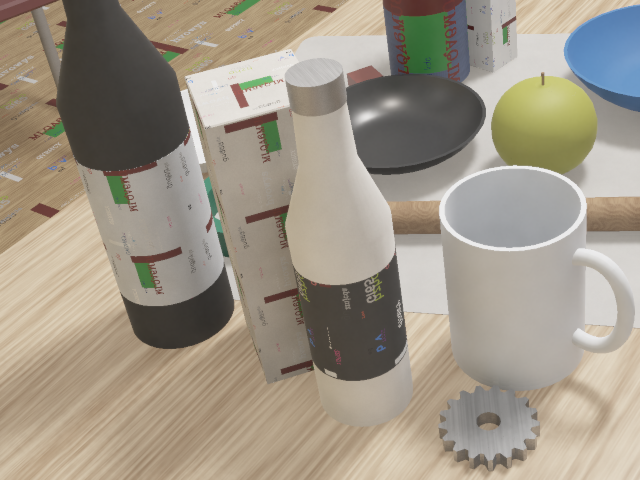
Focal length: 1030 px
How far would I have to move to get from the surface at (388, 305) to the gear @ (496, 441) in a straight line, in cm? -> Somewhere around 10.3 centimetres.
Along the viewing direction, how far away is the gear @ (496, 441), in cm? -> Roughly 60.0 centimetres from the viewpoint.
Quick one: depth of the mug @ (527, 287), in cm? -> Maybe 59.1 centimetres.
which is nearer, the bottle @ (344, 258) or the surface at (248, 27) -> The bottle @ (344, 258), by the look of it.
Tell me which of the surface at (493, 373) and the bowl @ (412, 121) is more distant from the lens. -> The bowl @ (412, 121) is further away.
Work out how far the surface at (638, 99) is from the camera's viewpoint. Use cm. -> 82.0 centimetres, roughly.
